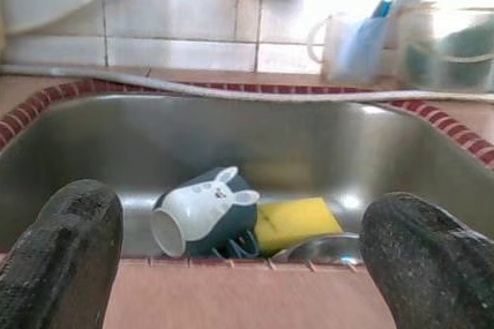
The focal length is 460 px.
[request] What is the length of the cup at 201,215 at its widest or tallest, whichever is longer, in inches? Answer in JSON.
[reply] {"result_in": 4.5}
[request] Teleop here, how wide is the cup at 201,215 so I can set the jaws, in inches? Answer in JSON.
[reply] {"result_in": 3.0}
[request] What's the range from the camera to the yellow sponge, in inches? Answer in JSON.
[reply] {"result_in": 20.4}
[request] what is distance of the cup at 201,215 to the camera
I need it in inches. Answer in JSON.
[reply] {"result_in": 18.3}
